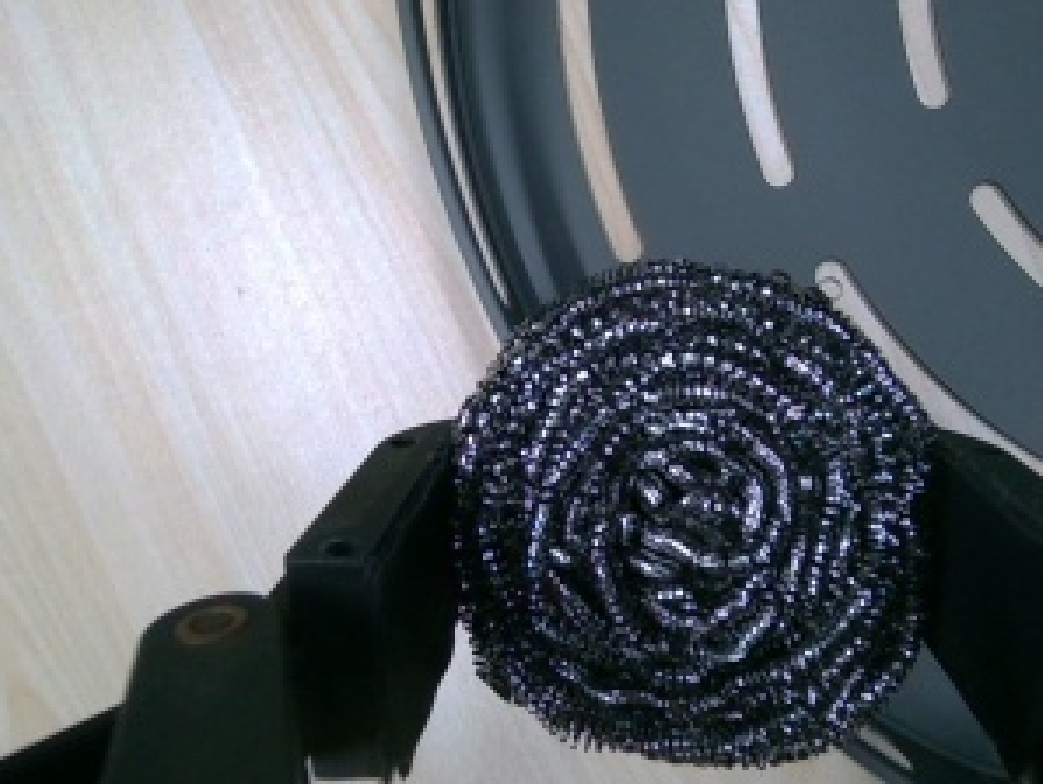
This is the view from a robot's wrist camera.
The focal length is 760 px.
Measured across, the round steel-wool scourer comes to 4.5 cm.
